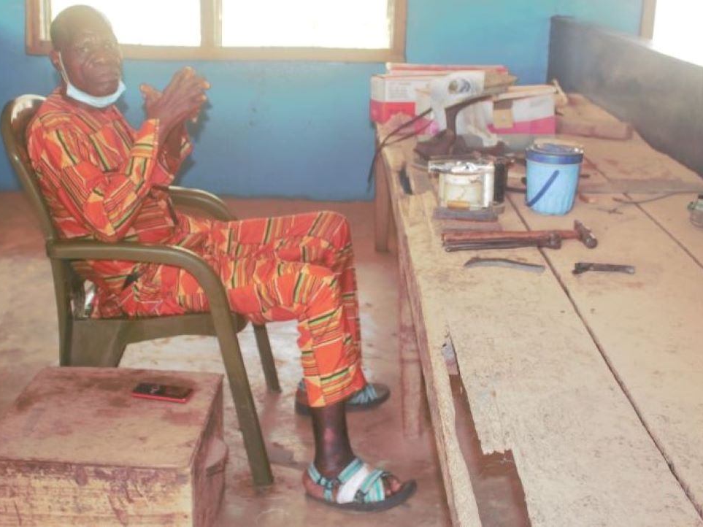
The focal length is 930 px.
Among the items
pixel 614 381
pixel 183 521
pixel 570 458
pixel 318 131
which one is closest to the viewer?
pixel 570 458

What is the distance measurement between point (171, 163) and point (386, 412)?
3.08ft

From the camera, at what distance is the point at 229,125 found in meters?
4.91

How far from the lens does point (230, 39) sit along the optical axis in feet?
15.8

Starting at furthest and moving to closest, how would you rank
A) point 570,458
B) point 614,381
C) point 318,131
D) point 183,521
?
point 318,131
point 183,521
point 614,381
point 570,458

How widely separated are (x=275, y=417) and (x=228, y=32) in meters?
2.73

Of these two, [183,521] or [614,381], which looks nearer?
[614,381]

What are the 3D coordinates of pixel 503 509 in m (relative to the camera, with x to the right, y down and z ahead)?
(0.36, 0.59, 2.22)

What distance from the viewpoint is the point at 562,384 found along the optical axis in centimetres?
124

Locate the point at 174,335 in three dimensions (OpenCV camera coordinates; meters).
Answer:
(-0.43, 0.17, 2.24)

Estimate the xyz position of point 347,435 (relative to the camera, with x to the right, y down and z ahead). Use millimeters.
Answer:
(-9, 420, 2274)

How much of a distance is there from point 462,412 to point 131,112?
128 inches

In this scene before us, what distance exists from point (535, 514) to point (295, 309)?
1.21 metres

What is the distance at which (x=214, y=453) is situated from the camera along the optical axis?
2.00 metres

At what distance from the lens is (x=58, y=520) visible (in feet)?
5.87

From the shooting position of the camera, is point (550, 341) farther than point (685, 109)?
No

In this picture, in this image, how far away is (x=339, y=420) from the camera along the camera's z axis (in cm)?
216

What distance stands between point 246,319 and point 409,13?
9.33 ft

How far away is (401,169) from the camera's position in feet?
8.34

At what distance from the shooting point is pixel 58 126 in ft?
6.78

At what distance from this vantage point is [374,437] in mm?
2564

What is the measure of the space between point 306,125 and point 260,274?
9.30ft

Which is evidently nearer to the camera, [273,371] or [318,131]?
[273,371]
